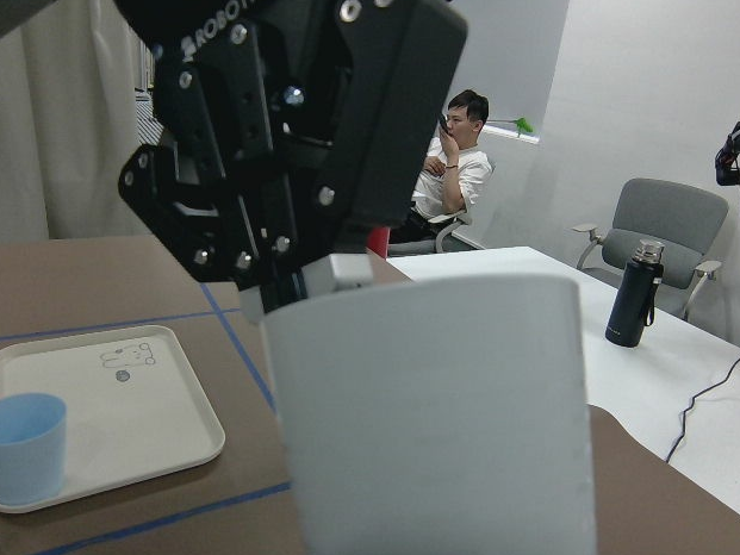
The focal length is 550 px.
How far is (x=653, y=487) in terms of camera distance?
62.1cm

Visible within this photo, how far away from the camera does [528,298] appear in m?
0.118

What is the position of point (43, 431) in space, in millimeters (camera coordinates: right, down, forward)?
(-312, 147, 528)

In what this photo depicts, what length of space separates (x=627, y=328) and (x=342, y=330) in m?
1.185

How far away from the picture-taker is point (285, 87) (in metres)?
0.156

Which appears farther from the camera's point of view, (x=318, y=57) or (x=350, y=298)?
(x=318, y=57)

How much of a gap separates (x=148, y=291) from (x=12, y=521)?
49.5cm

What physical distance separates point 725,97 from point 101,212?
8.019 ft

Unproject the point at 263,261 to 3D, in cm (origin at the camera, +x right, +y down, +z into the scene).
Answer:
(-3.2, -0.5, 16.4)

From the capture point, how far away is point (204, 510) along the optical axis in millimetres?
528

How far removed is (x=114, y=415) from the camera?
641 mm

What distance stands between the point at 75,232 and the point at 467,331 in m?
1.763

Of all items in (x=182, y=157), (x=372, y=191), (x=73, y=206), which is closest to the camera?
(x=372, y=191)

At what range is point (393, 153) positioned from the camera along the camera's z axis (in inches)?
5.84

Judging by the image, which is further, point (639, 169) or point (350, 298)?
point (639, 169)

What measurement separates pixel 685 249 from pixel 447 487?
2.652 m

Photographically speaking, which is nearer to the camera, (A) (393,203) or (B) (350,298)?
(B) (350,298)

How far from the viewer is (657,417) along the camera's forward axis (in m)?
0.946

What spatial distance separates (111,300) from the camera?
0.899 m

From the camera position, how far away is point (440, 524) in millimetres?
121

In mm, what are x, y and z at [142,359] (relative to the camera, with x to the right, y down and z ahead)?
(-309, 111, 753)

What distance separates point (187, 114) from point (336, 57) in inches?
2.07

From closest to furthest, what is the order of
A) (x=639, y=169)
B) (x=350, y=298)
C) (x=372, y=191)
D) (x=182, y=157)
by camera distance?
(x=350, y=298)
(x=372, y=191)
(x=182, y=157)
(x=639, y=169)
